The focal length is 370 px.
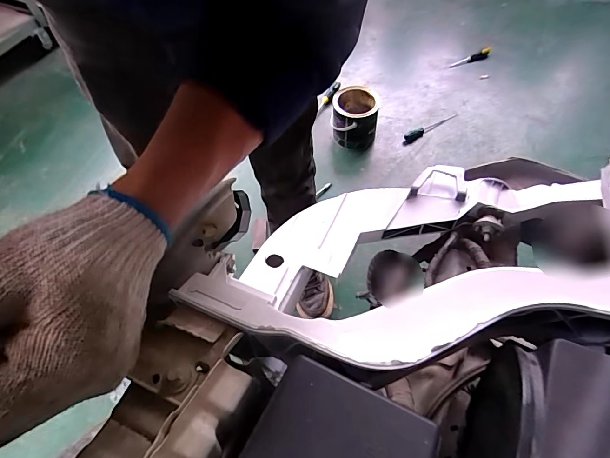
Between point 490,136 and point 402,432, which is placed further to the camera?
point 490,136

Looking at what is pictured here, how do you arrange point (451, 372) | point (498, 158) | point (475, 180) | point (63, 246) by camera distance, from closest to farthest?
point (63, 246) → point (451, 372) → point (475, 180) → point (498, 158)

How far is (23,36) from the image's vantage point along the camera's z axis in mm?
1618

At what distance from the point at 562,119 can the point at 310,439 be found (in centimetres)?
165.9

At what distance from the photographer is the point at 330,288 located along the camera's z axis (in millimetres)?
1032

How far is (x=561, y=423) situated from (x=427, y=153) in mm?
1209

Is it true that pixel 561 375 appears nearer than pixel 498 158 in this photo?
Yes

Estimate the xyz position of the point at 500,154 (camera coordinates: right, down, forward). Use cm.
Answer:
(68.0, -25.8, 125.6)

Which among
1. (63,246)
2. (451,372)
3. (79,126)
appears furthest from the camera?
(79,126)

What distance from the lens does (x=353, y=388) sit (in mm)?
230

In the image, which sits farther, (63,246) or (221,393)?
(221,393)

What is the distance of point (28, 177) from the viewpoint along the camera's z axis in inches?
54.01

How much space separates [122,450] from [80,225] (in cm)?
14.3

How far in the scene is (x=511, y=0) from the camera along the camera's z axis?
172.4 centimetres

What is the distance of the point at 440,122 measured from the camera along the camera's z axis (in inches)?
53.71

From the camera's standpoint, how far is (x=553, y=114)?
1.435 meters

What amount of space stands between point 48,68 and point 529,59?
203.6 centimetres

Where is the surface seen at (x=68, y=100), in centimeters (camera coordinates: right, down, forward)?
(-96.0, -52.1, 153.6)

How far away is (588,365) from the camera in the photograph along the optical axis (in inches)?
8.48

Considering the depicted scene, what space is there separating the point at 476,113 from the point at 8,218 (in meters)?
1.701

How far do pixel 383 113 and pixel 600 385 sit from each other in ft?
4.298

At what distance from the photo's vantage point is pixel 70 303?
16.5cm

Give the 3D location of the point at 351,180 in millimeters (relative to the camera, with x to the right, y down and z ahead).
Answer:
(167, -171, 1308)
